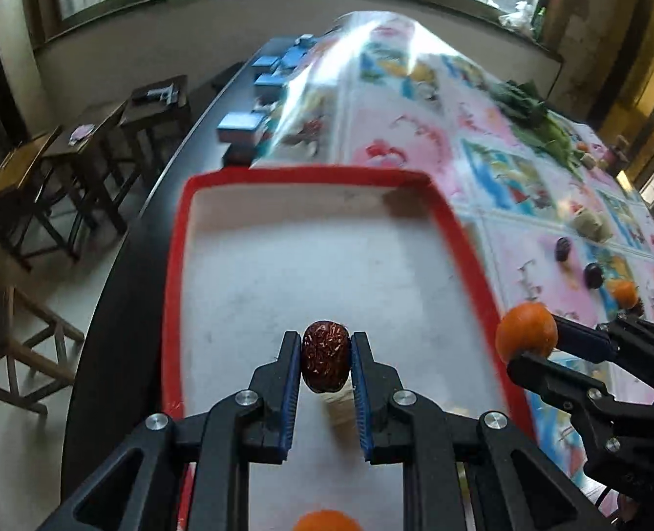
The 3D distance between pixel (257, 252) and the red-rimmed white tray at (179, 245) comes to 5.7 cm.
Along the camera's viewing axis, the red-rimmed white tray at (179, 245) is 17.9 cm out.
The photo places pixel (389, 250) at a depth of 23.0 cm.
